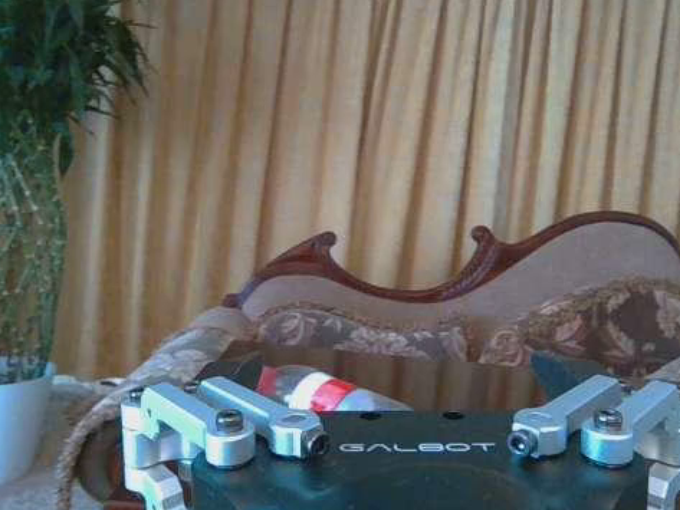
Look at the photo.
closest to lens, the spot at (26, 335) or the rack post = No rack post in view
straight-line distance the spot at (393, 243) to the bottle near (318, 388) (feet) = 6.7
